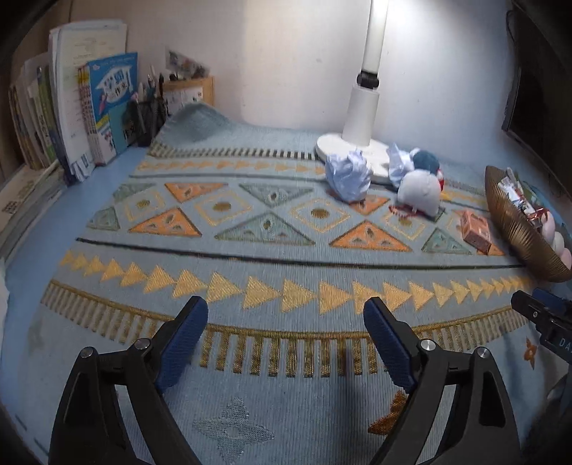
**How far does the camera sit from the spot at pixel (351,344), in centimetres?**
12.7 centimetres

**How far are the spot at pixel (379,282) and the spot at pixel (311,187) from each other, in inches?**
5.4 inches

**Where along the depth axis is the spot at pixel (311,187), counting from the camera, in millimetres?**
251 millimetres

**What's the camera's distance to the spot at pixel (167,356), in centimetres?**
6.4 centimetres

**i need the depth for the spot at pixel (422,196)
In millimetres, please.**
215 millimetres

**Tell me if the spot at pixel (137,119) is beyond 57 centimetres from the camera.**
no

